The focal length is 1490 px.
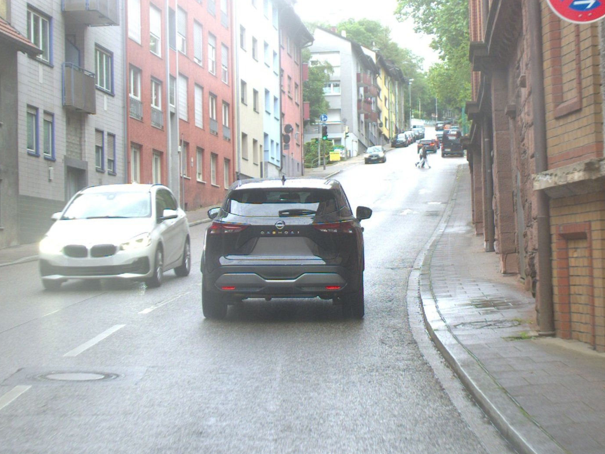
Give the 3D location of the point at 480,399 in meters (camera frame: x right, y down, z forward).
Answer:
(1.32, 1.27, 11.12)

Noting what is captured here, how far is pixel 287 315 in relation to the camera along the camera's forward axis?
1582cm

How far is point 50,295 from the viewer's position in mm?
21384

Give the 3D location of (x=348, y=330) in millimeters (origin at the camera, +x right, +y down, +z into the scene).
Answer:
(477, 1082, 15739)

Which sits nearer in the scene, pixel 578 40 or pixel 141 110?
pixel 578 40

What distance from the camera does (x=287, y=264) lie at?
15.8 m

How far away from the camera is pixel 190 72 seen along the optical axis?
59964 mm

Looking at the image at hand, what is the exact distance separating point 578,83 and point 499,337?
149 inches

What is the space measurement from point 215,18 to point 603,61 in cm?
5498

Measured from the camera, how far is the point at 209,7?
64.9 m

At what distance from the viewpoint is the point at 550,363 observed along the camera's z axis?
1191 cm

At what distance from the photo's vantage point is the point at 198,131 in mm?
61483

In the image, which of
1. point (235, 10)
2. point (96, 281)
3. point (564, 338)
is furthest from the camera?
point (235, 10)

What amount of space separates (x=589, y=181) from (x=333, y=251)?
4.24 meters

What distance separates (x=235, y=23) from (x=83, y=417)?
62.1m

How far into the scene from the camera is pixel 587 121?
10910 millimetres

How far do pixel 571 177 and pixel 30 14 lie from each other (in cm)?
2866

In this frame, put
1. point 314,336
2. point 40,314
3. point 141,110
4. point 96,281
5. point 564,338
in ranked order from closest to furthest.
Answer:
point 564,338 → point 314,336 → point 40,314 → point 96,281 → point 141,110

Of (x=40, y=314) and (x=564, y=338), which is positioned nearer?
(x=564, y=338)

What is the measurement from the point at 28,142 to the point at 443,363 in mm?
27091

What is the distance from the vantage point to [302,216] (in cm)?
1579

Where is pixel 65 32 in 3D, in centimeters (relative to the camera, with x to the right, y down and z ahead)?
(-679, -552, 4257)

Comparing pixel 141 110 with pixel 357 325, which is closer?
pixel 357 325
